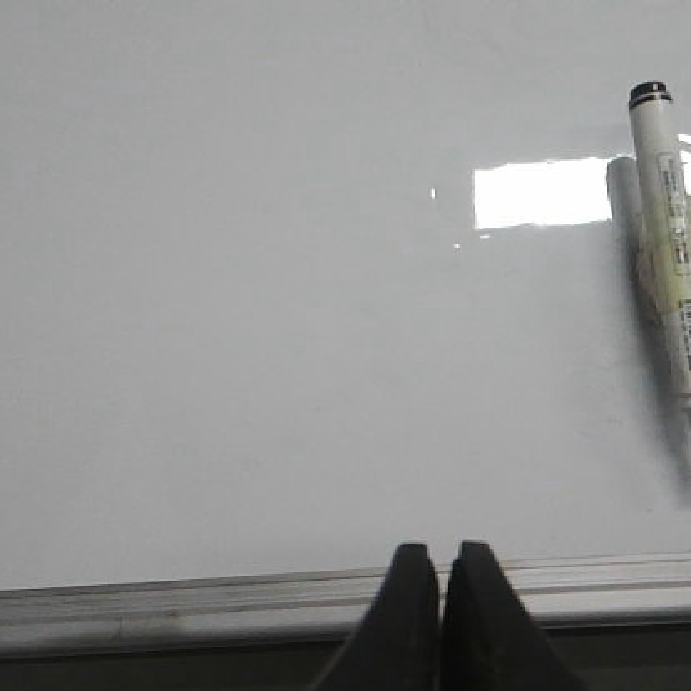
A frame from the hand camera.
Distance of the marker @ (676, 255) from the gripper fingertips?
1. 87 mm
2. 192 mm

2

